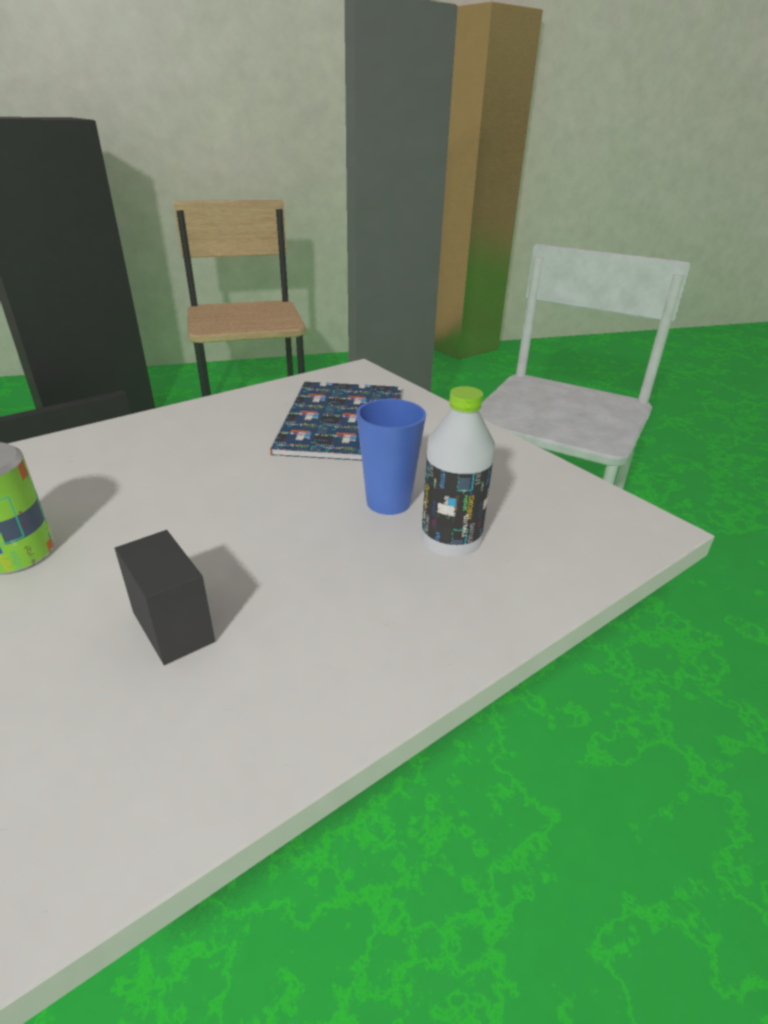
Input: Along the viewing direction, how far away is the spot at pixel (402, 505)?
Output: 26.8 in
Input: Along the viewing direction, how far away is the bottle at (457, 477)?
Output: 22.4 in
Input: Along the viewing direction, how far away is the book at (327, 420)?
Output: 33.9 in
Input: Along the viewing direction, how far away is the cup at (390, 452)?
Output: 24.7 in
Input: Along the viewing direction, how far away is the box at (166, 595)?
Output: 18.2 in
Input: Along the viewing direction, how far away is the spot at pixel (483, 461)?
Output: 22.3 in
